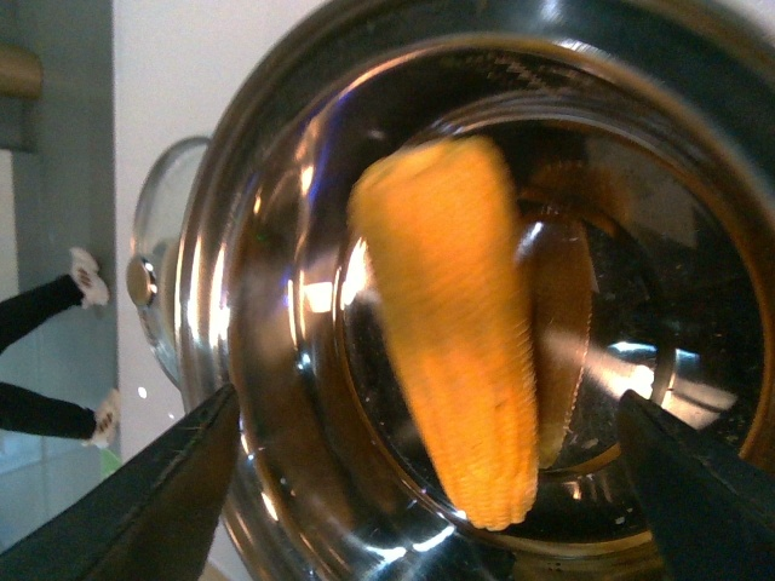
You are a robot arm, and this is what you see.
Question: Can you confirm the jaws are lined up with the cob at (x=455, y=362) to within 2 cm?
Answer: no

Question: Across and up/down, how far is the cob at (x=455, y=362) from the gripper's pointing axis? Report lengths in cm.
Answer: right: 1.4 cm, down: 2.7 cm

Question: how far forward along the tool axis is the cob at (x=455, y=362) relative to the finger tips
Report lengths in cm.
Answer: 4.9 cm

